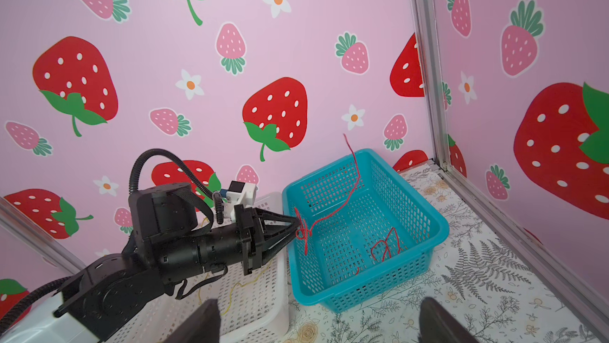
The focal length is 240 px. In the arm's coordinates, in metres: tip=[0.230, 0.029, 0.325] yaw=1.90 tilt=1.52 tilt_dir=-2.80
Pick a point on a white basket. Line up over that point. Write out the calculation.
White basket: at (268, 317)
Where the gripper would land: below the image
Gap right in the image ≈ -0.159 m
Gap up in the image ≈ 0.154 m
Image right, in the arm's axes = (cos(yaw), sin(yaw)) = (cos(1.90), sin(1.90)) = (-0.323, 0.946)
Image up, in the arm's axes = (-sin(yaw), cos(yaw)) = (-0.946, -0.323)
Move = gap right * image right + gap up * image up = -0.159 * (-0.323, 0.946) + 0.154 * (-0.946, -0.323) = (-0.094, -0.200) m
New position = tip + move = (0.230, 0.029) + (-0.094, -0.200) = (0.136, -0.171) m
Distance to move = sqrt((-0.094)^2 + (-0.200)^2) = 0.221 m
Lined up before moving (within 0.02 m)? 0.221 >= 0.02, so no
